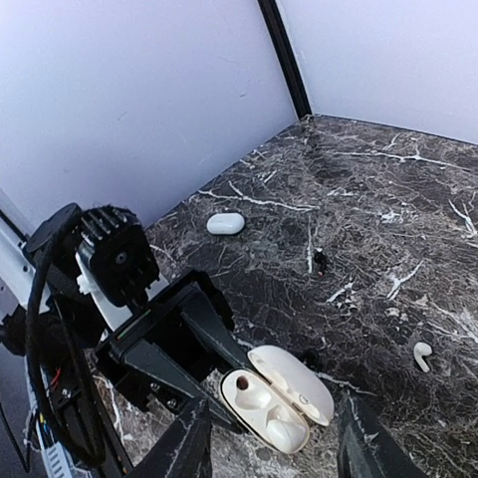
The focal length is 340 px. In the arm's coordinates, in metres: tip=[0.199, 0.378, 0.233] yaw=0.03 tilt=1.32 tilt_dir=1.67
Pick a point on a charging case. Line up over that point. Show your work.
Charging case: pixel (288, 392)
Going straight down, the gripper lands: below the picture
Offset right in the picture ≈ -0.010 m
Offset up in the picture ≈ 0.032 m
Picture right, in the arm's axes = (cos(yaw), sin(yaw)) = (cos(0.03), sin(0.03)) = (1.000, 0.030)
Picture up, in the arm's axes = (-sin(yaw), cos(yaw)) = (-0.030, 1.000)
Move = offset right × picture right + offset up × picture up = -0.010 × (1.000, 0.030) + 0.032 × (-0.030, 1.000) = (-0.011, 0.032) m
Goal = tip + move = (0.199, 0.378) + (-0.011, 0.032) = (0.188, 0.410) m
Length of the move = √((-0.011)² + 0.032²) = 0.034 m
Lined up to begin with (within 0.02 m)? 0.034 ≥ 0.02, so no
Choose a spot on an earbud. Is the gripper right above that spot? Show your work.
Earbud: pixel (286, 435)
Going straight down, the gripper lands: below the picture
Offset right in the picture ≈ -0.013 m
Offset up in the picture ≈ 0.011 m
Picture right, in the arm's axes = (cos(yaw), sin(yaw)) = (cos(0.03), sin(0.03)) = (1.000, 0.030)
Picture up, in the arm's axes = (-sin(yaw), cos(yaw)) = (-0.030, 1.000)
Move = offset right × picture right + offset up × picture up = -0.013 × (1.000, 0.030) + 0.011 × (-0.030, 1.000) = (-0.013, 0.011) m
Goal = tip + move = (0.199, 0.378) + (-0.013, 0.011) = (0.186, 0.389) m
Length of the move = √((-0.013)² + 0.011²) = 0.017 m
Lined up (within 0.02 m)? 0.017 < 0.02, so yes
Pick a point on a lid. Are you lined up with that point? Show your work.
Lid: pixel (286, 372)
Going straight down, the gripper lands: below the picture
Offset right in the picture ≈ -0.009 m
Offset up in the picture ≈ 0.038 m
Picture right, in the arm's axes = (cos(yaw), sin(yaw)) = (cos(0.03), sin(0.03)) = (1.000, 0.030)
Picture up, in the arm's axes = (-sin(yaw), cos(yaw)) = (-0.030, 1.000)
Move = offset right × picture right + offset up × picture up = -0.009 × (1.000, 0.030) + 0.038 × (-0.030, 1.000) = (-0.010, 0.038) m
Goal = tip + move = (0.199, 0.378) + (-0.010, 0.038) = (0.189, 0.416) m
Length of the move = √((-0.010)² + 0.038²) = 0.039 m
Lined up (within 0.02 m)? 0.039 ≥ 0.02, so no
